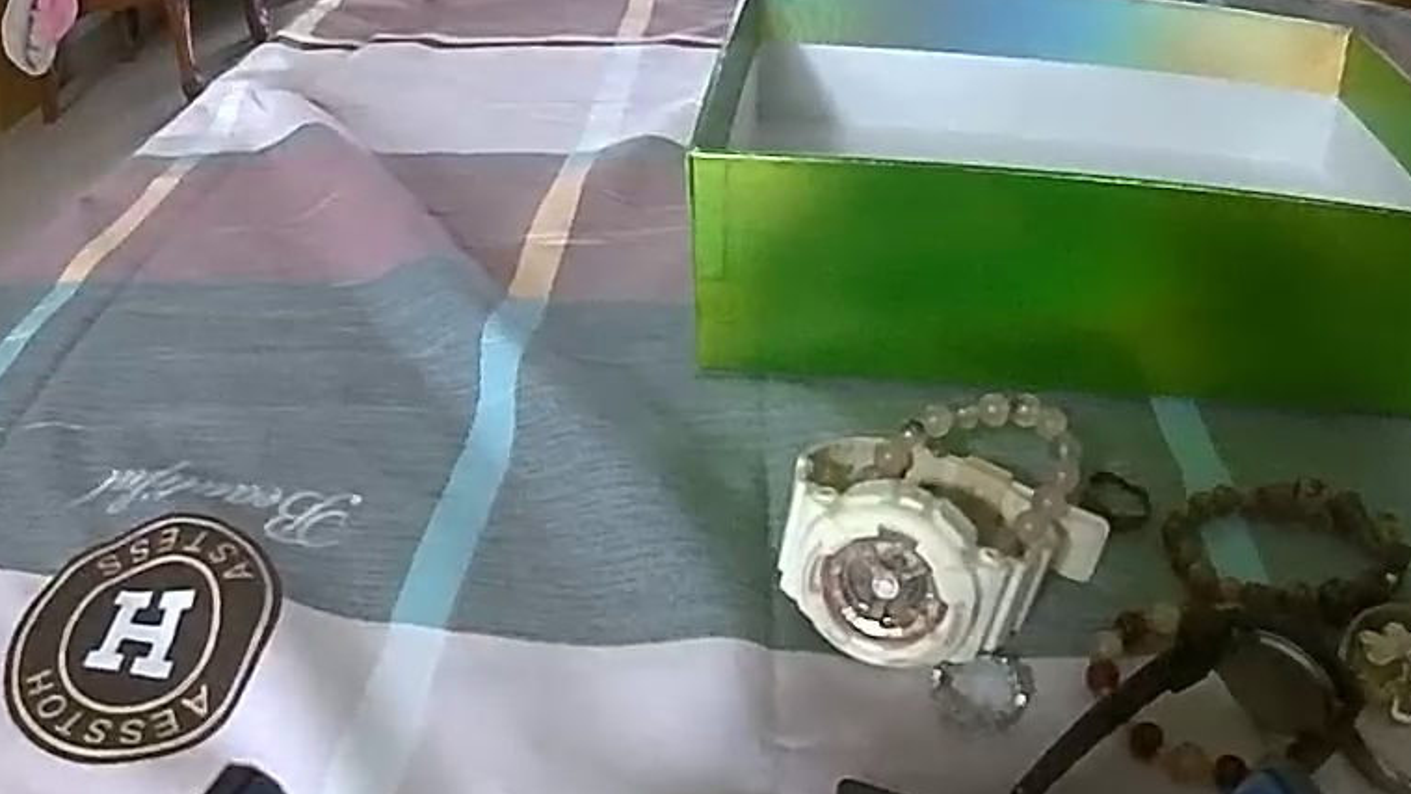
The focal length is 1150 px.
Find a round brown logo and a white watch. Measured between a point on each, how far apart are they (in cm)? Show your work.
Round brown logo: at (140, 640), depth ≈ 25.7 cm
White watch: at (904, 564), depth ≈ 24.3 cm
Offset in the image plane ≈ 18.9 cm
Depth offset = 25.7 − 24.3 = 1.4 cm
Straight-line distance = √(offset in the image plane² + depth offset²) = √(18.9² + 1.4²) = 19.0 cm
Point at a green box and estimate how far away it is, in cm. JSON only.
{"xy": [1038, 186], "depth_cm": 29.8}
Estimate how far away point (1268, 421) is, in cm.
33.2
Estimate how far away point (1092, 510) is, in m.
0.30
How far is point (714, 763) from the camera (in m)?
0.24
